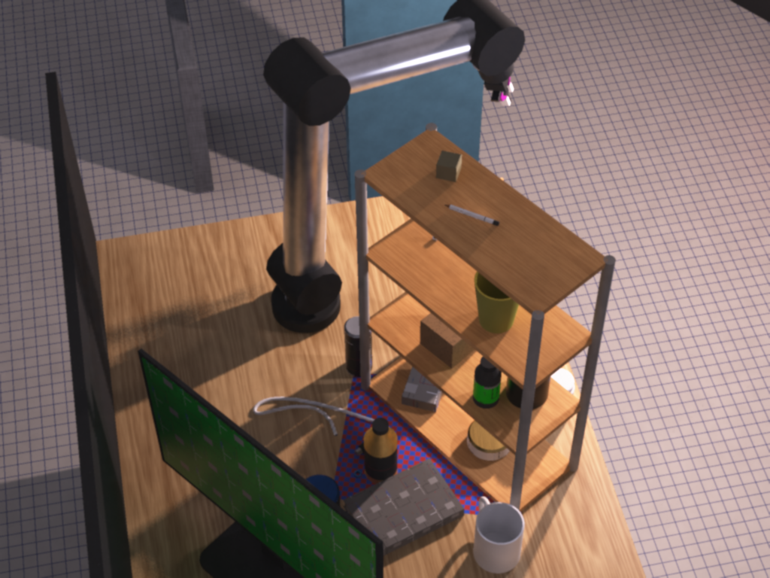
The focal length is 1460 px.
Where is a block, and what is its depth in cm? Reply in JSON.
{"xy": [448, 165], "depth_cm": 234.6}
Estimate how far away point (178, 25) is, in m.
4.06
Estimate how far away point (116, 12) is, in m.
4.84
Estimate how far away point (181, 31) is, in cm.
404.0
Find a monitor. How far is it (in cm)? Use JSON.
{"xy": [254, 494], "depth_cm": 241.9}
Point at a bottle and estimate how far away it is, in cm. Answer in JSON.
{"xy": [380, 451], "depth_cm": 262.0}
